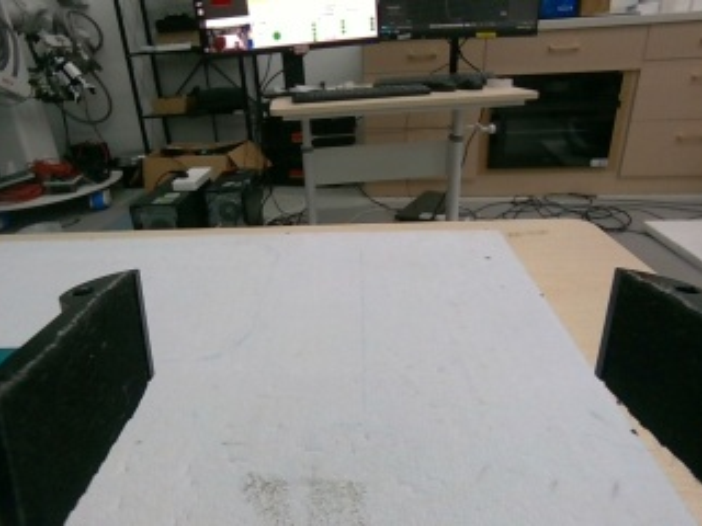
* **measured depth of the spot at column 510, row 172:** 271.7 cm.
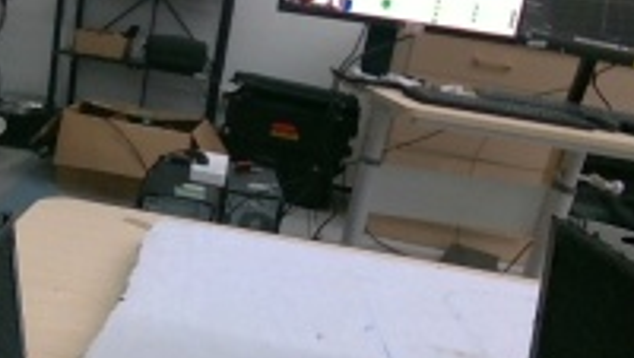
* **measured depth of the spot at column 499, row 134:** 155.6 cm.
